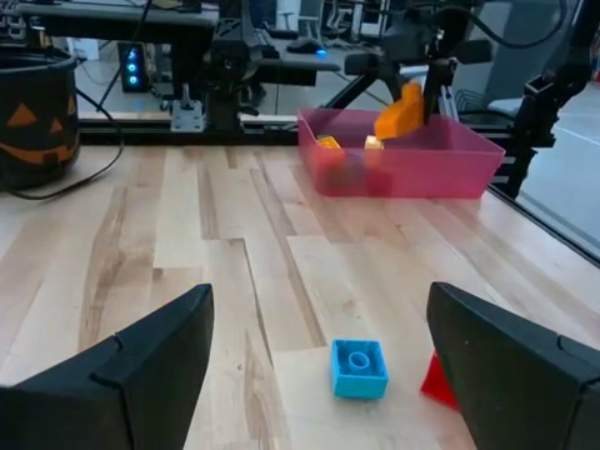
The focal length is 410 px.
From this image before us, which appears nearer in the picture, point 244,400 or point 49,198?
point 244,400

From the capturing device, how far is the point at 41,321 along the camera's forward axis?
0.289 m

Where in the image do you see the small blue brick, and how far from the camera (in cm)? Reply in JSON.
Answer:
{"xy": [359, 368], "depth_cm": 25.7}

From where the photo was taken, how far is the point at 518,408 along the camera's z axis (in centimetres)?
7.3

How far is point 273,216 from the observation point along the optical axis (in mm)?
462

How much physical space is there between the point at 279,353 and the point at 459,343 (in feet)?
0.698

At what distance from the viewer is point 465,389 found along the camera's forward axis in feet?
0.294

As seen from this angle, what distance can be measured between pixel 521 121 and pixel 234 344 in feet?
2.462

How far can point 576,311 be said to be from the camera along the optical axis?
36.6 centimetres

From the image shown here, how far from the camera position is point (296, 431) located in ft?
0.778

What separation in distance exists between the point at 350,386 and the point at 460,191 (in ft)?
1.237

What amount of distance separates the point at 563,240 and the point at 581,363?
0.486 metres

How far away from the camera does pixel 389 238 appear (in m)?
0.445

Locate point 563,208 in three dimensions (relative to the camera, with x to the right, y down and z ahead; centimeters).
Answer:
(160.7, -10.3, 251.1)

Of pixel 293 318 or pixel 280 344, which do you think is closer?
pixel 280 344

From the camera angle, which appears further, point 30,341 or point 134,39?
point 134,39

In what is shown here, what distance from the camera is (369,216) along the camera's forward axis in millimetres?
484

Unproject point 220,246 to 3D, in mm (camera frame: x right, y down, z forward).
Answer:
(-79, 22, 397)
